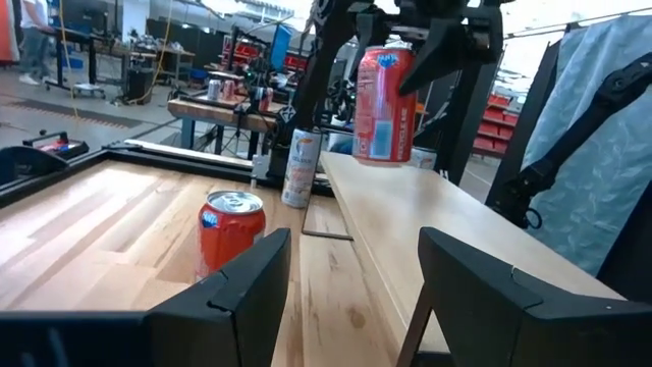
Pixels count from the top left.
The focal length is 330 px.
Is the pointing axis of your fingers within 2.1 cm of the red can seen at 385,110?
no
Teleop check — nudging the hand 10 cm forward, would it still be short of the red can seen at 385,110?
yes
